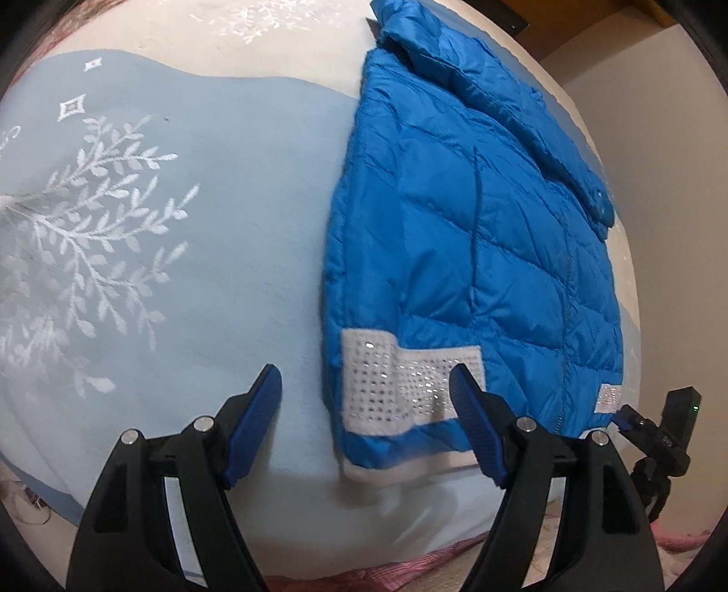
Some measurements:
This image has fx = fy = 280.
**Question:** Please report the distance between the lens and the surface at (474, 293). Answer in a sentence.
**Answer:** That's 0.168 metres.

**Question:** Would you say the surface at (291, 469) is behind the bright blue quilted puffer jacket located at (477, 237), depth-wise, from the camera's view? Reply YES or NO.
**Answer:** NO

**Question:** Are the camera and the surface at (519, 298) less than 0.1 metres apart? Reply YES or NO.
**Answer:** NO

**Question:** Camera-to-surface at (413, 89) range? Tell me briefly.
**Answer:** 0.197 metres or so.

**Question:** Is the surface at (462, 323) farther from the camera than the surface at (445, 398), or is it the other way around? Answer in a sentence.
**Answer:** The surface at (462, 323) is more distant.

